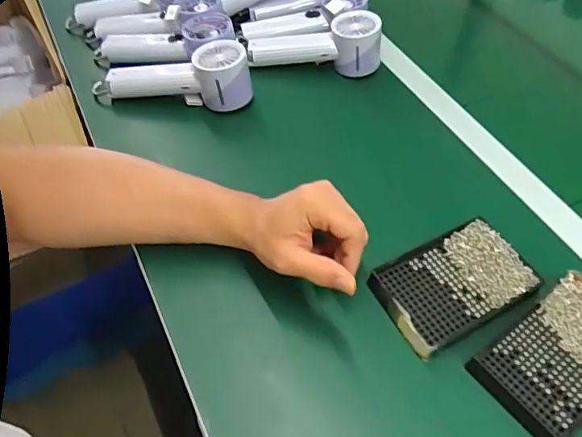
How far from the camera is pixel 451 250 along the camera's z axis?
48.9 centimetres

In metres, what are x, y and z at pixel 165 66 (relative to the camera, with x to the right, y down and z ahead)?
(-0.152, -0.185, 0.612)

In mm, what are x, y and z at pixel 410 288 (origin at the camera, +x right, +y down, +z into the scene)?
(111, 65, 467)

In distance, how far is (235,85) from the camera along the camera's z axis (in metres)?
0.594

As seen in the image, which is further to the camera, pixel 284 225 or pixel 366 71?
pixel 366 71

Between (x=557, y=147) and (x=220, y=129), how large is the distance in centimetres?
48.9

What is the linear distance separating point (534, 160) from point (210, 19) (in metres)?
0.516

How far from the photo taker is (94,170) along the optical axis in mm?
450

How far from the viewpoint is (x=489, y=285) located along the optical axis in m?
0.466

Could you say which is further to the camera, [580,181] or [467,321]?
[580,181]

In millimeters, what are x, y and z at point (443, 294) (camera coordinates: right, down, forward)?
(140, 70, 463)

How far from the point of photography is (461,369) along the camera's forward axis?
43.0 centimetres

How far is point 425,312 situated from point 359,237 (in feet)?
0.322

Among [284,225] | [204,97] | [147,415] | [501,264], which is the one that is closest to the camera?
[284,225]

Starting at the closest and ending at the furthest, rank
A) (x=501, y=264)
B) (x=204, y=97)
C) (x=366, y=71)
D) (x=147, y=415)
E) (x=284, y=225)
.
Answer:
(x=284, y=225)
(x=501, y=264)
(x=147, y=415)
(x=204, y=97)
(x=366, y=71)

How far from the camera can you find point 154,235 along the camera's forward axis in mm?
470

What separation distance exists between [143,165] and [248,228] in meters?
0.117

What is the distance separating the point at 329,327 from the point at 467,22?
913 mm

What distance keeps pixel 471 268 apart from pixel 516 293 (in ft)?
0.145

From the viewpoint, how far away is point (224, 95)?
1.942 ft

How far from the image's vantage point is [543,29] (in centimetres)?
106.8

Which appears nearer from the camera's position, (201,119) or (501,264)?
(501,264)

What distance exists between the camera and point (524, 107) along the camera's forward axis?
0.759 m
